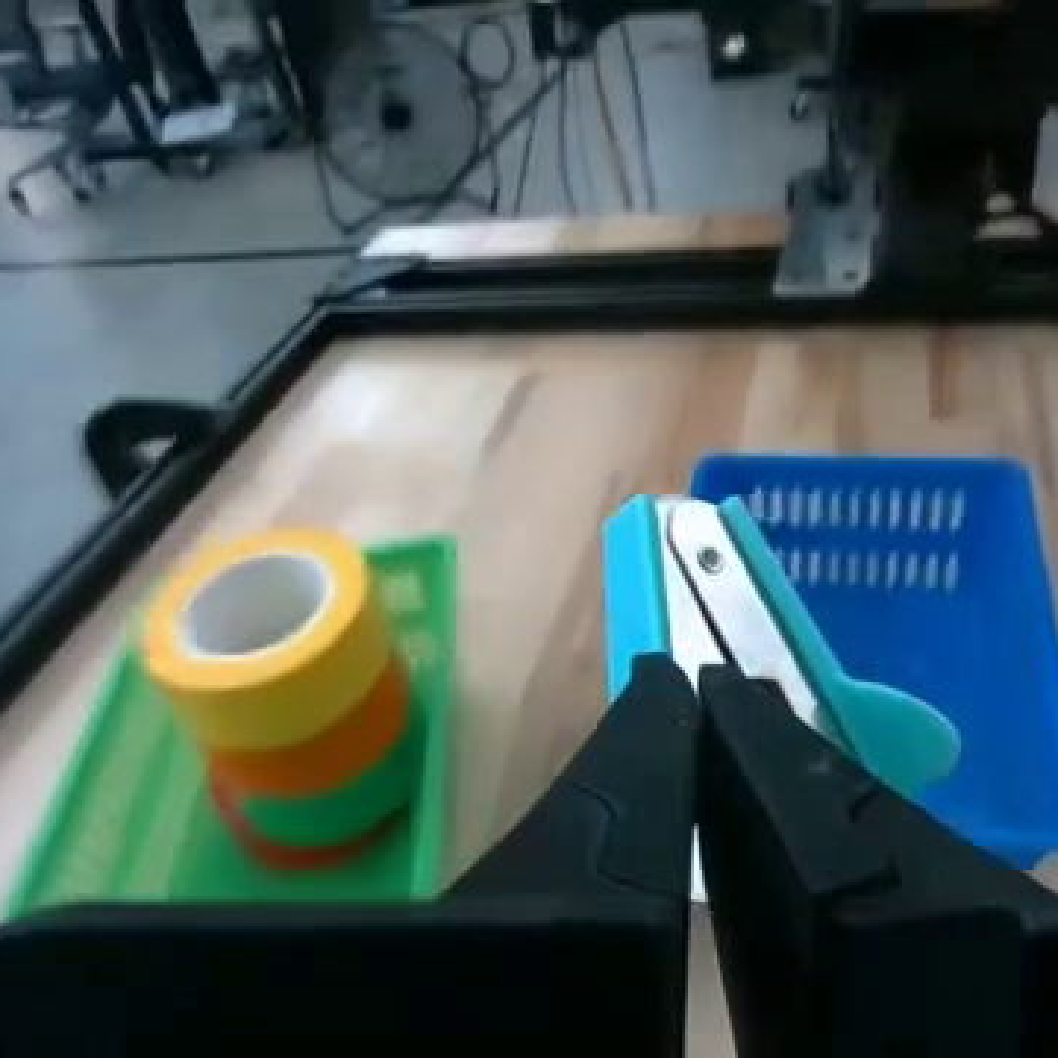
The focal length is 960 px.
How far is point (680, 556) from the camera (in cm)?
13.0
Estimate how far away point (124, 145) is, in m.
3.751
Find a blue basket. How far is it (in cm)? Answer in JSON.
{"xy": [900, 533], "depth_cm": 34.6}
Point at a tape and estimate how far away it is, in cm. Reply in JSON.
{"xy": [274, 598], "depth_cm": 26.6}
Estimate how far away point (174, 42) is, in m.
3.711
